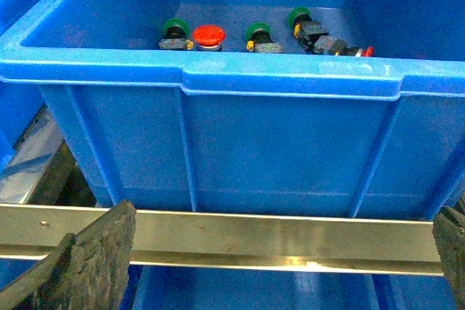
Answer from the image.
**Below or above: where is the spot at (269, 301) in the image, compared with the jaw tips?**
below

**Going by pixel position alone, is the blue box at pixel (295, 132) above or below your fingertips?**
above

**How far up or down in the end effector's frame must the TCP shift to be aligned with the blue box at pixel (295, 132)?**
down by 45 millimetres

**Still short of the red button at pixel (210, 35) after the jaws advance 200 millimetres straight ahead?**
yep

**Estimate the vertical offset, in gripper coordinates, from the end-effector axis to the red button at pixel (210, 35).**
down by 63 millimetres

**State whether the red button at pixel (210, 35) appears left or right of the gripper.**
left

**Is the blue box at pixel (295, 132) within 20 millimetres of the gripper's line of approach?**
nope

